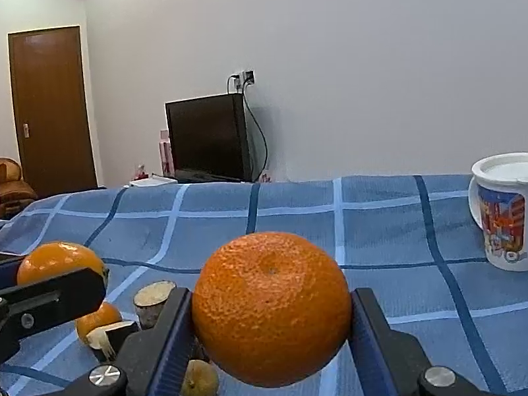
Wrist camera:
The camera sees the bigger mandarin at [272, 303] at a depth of 10.0 cm.
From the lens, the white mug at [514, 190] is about 30.6 cm away.
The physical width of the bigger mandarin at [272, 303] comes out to 4.3 cm.
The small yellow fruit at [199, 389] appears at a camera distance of 21.1 cm.
